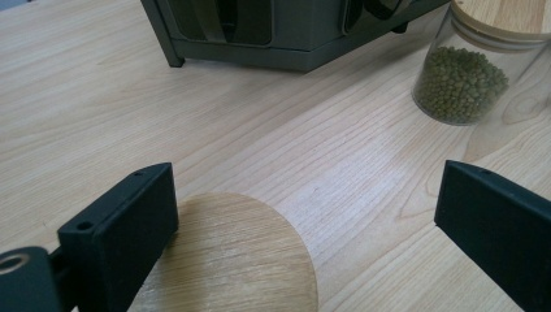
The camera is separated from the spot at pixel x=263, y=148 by 209 millimeters.
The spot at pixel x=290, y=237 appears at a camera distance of 87 millimeters.
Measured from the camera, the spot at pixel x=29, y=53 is 286 millimeters away.
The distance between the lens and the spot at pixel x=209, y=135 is 216 millimeters.
